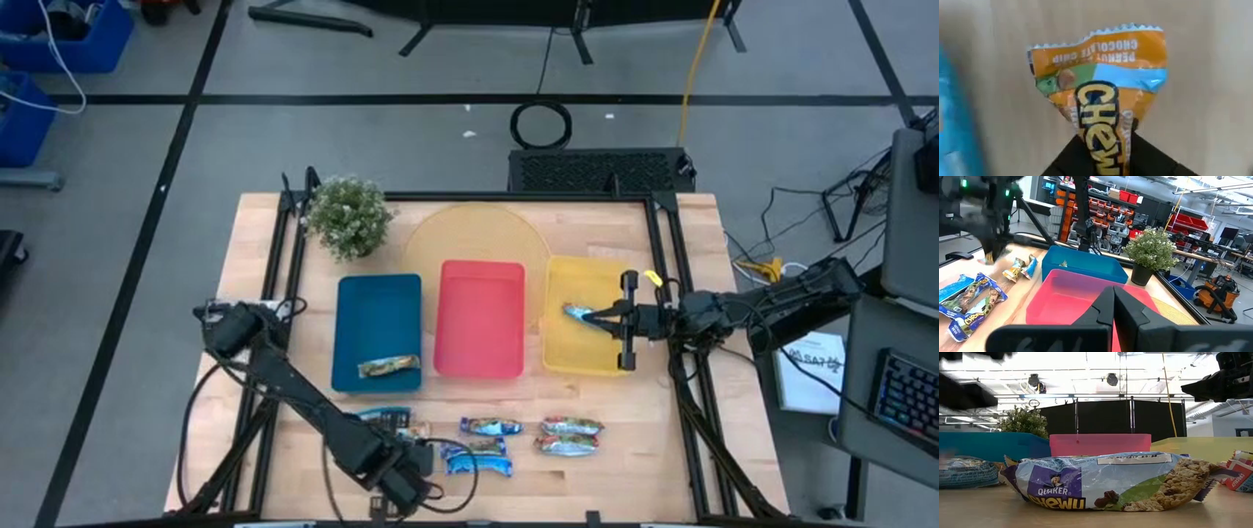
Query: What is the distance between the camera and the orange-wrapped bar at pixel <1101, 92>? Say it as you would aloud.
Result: Eight centimetres.
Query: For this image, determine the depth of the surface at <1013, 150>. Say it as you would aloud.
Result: Thirteen centimetres.
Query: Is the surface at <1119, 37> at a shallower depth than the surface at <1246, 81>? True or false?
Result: True.
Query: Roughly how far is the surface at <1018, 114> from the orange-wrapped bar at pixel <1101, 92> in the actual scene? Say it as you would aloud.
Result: Six centimetres.
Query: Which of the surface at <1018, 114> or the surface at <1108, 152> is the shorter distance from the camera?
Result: The surface at <1108, 152>.
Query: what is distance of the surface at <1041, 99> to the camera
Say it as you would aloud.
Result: Thirteen centimetres.
